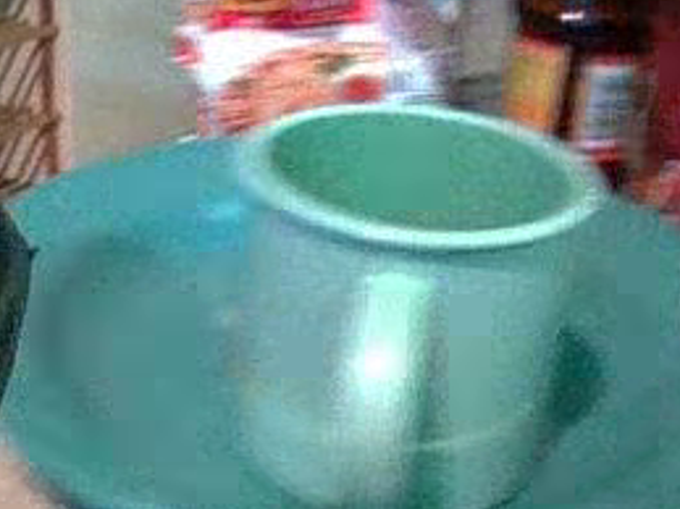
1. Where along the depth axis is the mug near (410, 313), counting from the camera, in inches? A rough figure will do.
Approximately 8 in.
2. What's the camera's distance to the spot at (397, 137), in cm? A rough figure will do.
I'd say 27 cm.
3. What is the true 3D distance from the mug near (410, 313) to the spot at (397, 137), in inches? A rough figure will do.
Around 3 in, point to point.
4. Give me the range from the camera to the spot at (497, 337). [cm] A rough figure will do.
The depth is 22 cm.
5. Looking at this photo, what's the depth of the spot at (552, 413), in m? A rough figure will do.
Depth: 0.28 m.
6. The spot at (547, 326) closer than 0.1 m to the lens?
No.
